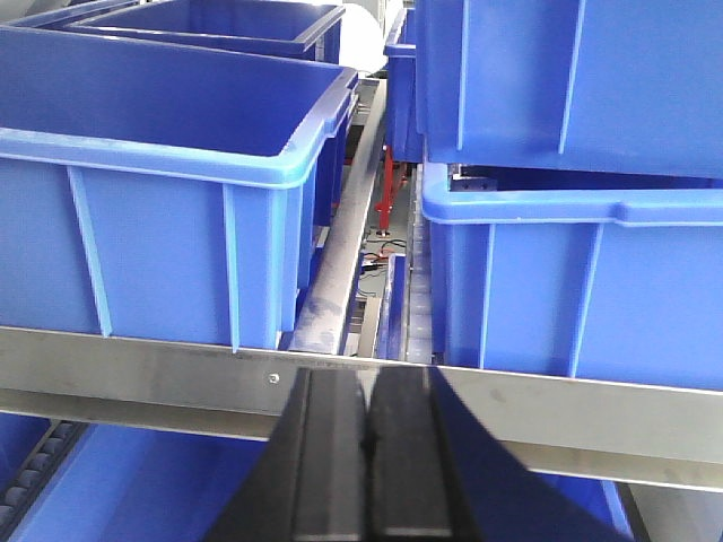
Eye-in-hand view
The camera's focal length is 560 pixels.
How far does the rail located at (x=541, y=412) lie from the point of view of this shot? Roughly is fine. That's 43 centimetres.
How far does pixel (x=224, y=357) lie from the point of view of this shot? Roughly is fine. Roughly 42 centimetres from the viewpoint.
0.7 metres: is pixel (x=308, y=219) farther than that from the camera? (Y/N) N
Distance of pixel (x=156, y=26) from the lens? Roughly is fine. Depth: 99 centimetres.
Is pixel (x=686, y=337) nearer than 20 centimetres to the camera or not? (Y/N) N
